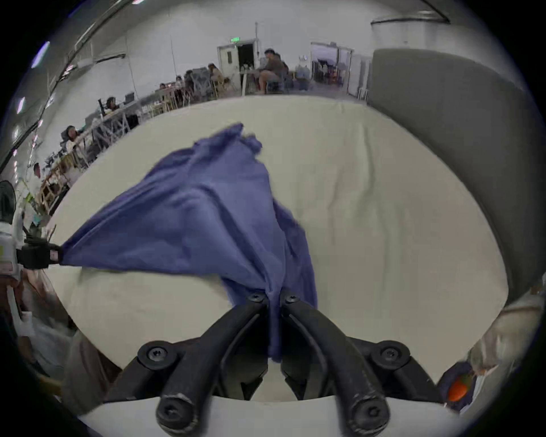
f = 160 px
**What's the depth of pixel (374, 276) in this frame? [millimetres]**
Roughly 153 mm

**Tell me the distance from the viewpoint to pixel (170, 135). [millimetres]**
Roughly 466 mm

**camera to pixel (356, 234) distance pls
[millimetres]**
Roughly 187 mm

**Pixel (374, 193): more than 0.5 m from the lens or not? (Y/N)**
N

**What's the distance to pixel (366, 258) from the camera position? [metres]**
Roughly 0.167 m

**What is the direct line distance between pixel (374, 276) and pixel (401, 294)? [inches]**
Roughly 1.8 in

